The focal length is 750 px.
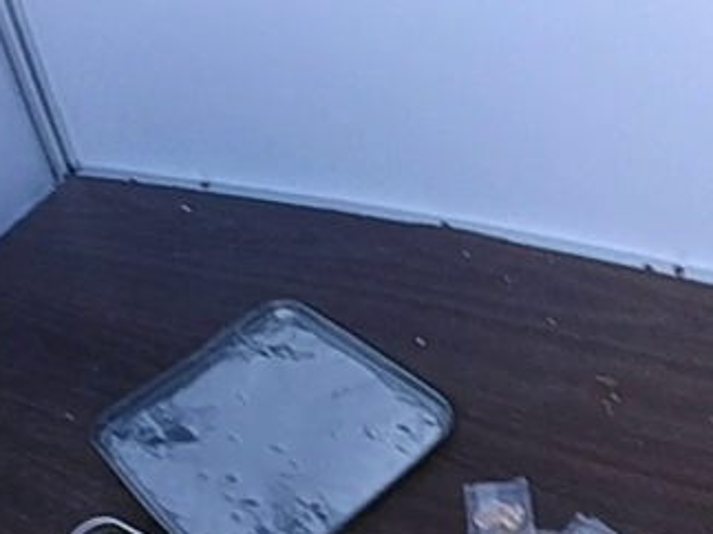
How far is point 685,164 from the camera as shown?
1.735 feet

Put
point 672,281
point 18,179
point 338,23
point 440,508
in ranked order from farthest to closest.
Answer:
point 18,179, point 338,23, point 672,281, point 440,508

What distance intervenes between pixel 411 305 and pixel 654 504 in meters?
0.24

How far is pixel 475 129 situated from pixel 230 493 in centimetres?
34.5

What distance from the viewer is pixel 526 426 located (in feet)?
1.50

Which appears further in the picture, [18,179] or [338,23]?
[18,179]

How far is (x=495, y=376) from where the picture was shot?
49.7cm

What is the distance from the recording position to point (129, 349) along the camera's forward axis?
57.4cm

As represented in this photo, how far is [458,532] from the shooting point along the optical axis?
1.326 feet

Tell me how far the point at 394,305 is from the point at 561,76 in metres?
0.22

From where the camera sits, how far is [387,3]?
0.57 meters

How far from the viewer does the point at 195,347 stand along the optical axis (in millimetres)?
563

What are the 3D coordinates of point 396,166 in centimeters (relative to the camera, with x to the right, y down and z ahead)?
(3.5, -8.9, 66.2)

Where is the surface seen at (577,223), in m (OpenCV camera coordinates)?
(0.183, -0.038, 0.608)

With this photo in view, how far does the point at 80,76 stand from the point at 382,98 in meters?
0.36

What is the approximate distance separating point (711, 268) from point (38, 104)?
0.73 meters

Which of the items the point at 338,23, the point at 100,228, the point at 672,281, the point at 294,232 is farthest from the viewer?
the point at 100,228

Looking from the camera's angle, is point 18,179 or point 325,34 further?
point 18,179

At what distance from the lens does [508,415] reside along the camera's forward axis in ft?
1.53

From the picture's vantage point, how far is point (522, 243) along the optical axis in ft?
2.00

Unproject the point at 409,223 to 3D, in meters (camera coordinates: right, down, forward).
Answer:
(0.046, -0.038, 0.653)

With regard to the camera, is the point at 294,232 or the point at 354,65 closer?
the point at 354,65

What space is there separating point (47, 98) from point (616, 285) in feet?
2.16
